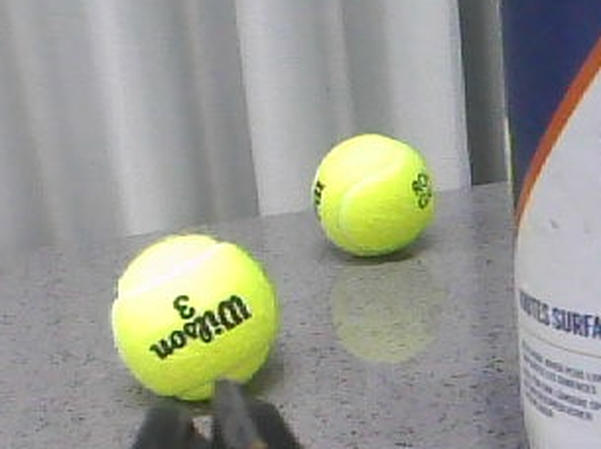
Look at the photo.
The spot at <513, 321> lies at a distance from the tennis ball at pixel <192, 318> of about 15.4 cm.
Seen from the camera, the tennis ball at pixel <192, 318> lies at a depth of 36.8 cm.
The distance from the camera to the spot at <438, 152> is 68.1 cm.
